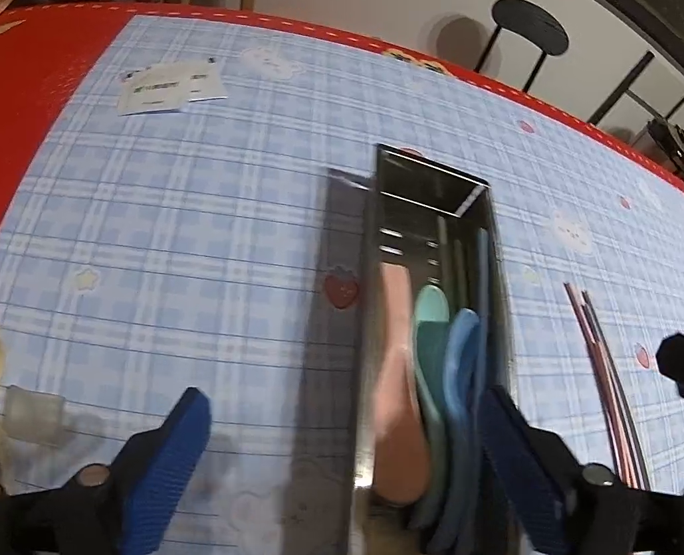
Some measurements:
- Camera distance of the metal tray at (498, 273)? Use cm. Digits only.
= 26
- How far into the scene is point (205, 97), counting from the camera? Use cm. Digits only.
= 31
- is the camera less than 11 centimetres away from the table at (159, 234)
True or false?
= False
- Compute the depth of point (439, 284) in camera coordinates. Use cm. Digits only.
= 29
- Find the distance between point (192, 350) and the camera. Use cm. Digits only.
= 21
